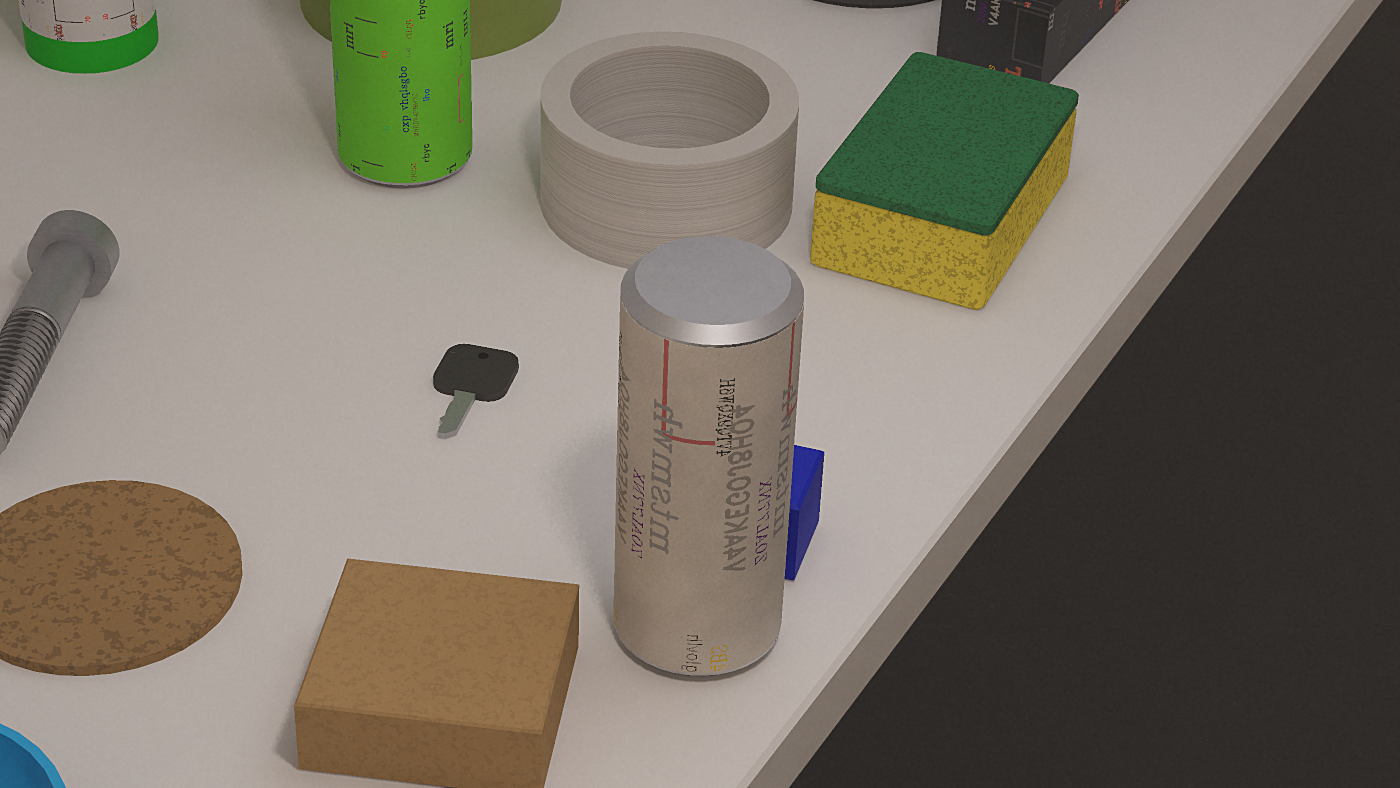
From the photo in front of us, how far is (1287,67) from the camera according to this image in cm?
114.9

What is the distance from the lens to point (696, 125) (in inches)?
42.09

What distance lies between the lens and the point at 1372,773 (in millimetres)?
2132

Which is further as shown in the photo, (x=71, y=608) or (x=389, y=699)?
(x=71, y=608)

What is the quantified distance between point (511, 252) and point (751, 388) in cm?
27.1

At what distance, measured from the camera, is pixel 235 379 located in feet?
3.10

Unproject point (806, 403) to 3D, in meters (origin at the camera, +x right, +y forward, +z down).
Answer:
(0.038, 0.947, 0.003)

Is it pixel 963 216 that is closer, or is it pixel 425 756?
pixel 425 756

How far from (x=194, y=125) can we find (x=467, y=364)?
20.1 centimetres

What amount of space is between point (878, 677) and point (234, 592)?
1.39 meters

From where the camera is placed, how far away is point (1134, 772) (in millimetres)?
2124

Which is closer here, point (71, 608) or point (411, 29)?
point (71, 608)

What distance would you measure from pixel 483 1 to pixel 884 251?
0.23 m

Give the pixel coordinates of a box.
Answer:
(438,677)

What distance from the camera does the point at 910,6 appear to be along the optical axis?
118.1 cm

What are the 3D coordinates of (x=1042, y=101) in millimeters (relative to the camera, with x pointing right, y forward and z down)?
(133, 1041, -113)

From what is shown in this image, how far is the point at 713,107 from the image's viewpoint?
1061 millimetres

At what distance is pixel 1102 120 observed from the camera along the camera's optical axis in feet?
3.64
